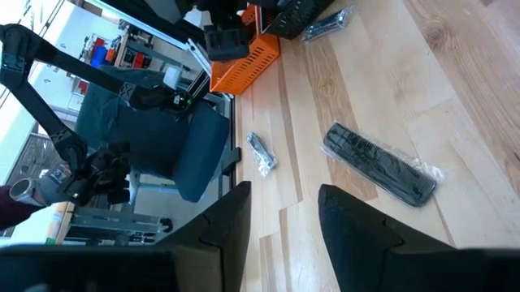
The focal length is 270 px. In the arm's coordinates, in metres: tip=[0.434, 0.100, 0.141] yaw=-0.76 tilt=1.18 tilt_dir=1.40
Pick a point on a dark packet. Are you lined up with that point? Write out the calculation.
Dark packet: at (382, 165)
Where the gripper would land, going straight down: (444, 236)
Offset right in the picture ≈ -0.030 m
Offset up in the picture ≈ 0.067 m
Picture right, in the arm's axes = (cos(yaw), sin(yaw)) = (cos(-0.76), sin(-0.76)) = (0.725, -0.689)
Picture up, in the arm's axes = (-sin(yaw), cos(yaw)) = (0.689, 0.725)
Move = offset right × picture right + offset up × picture up = -0.030 × (0.725, -0.689) + 0.067 × (0.689, 0.725) = (0.024, 0.069) m
Target = tip + move = (0.434, 0.100) + (0.024, 0.069) = (0.458, 0.169) m
Length of the move = √(0.024² + 0.069²) = 0.073 m
Lined up (within 0.02 m)? 0.073 ≥ 0.02, so no
